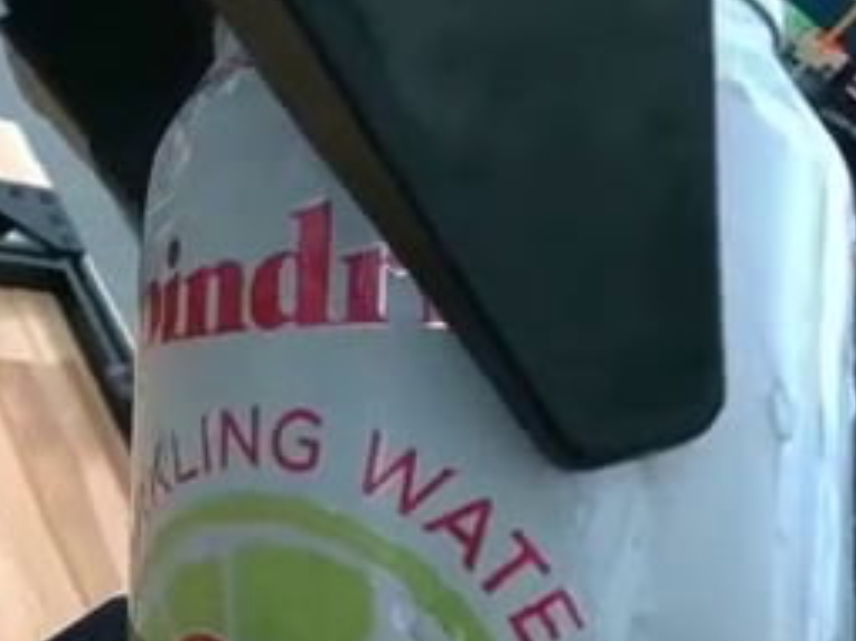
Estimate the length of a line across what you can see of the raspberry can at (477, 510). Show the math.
True size ≈ 5.8 cm
Opposite edges: (135, 510), (850, 510)
Apparent size = 850 − 135 = 715 px
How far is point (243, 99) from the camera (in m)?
0.086
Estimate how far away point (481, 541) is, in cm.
7.6
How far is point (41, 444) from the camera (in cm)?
55.9
